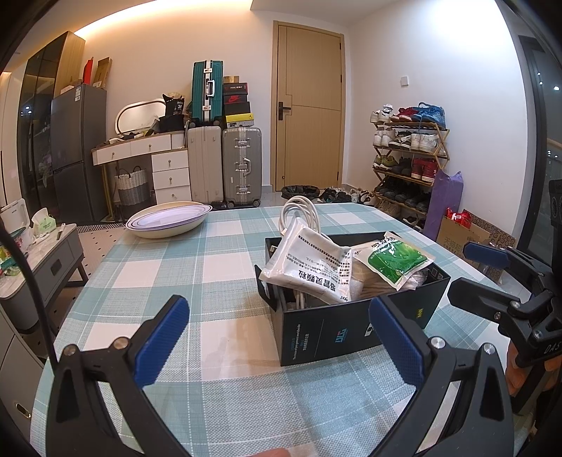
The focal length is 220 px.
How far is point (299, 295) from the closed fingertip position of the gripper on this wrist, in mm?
48

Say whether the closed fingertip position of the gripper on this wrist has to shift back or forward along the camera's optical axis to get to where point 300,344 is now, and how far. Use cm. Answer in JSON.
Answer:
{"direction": "forward", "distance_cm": 2.8}

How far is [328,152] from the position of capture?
2517 millimetres

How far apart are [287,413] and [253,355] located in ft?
0.225

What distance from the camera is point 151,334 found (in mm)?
70

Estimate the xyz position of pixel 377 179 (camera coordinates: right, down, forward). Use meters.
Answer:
(1.051, -0.580, 2.101)

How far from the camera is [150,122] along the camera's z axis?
1.632 m

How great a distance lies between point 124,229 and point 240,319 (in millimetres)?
1877

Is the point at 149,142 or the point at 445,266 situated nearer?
the point at 445,266

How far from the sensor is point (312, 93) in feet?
7.025

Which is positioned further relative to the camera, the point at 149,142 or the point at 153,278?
the point at 149,142

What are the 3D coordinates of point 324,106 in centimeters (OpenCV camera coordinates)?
(53.7, -153.6, 224.7)

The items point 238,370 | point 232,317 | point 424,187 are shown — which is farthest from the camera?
point 424,187

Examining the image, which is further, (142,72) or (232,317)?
(142,72)

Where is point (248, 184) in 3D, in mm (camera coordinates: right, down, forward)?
(-283, -447, 1920)

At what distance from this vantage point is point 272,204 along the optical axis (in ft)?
6.892

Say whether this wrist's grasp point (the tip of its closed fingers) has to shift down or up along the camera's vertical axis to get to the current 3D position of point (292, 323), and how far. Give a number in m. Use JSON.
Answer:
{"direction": "down", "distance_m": 0.030}

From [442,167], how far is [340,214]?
4.269 ft

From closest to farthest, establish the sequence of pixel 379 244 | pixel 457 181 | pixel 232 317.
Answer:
pixel 379 244 < pixel 232 317 < pixel 457 181

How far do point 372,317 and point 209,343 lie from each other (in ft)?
0.538

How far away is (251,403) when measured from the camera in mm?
134

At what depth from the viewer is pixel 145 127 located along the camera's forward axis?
5.441 feet

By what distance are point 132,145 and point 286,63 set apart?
6.083ft

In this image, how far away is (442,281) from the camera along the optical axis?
0.165 metres

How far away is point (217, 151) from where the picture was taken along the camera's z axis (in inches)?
68.22

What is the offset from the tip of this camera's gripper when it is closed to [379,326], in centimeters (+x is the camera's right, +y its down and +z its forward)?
(5.1, 1.2, -3.6)

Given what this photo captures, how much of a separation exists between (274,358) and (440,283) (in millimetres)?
179
